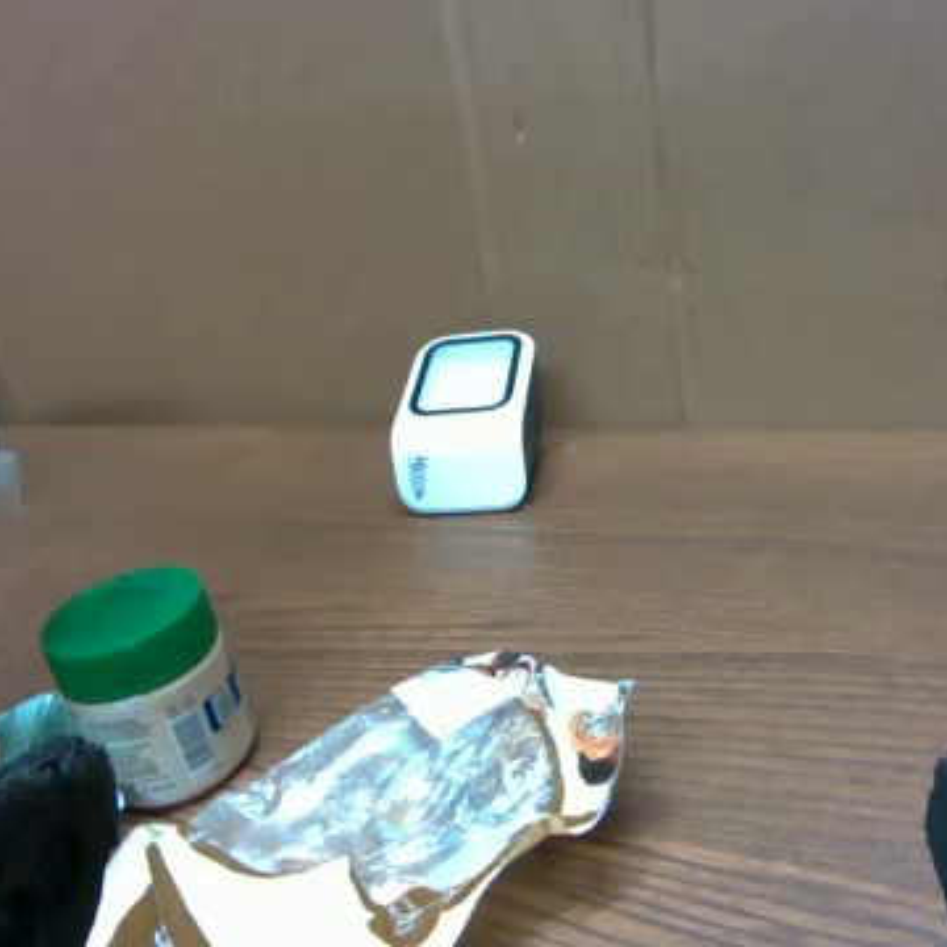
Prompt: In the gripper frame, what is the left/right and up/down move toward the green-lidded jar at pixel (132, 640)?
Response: left 15.3 cm, then down 12.5 cm

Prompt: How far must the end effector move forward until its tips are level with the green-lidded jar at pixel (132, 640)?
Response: 19.8 cm

